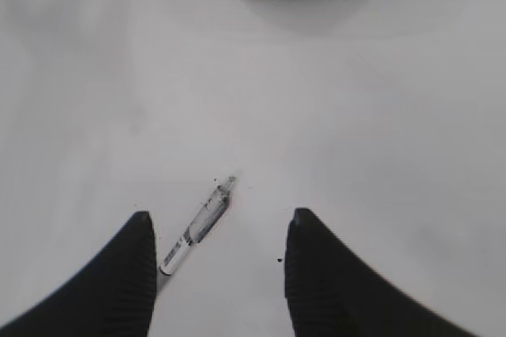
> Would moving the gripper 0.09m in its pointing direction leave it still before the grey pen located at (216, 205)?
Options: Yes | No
Yes
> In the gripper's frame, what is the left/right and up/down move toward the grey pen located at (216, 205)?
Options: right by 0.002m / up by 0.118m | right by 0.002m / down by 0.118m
right by 0.002m / down by 0.118m
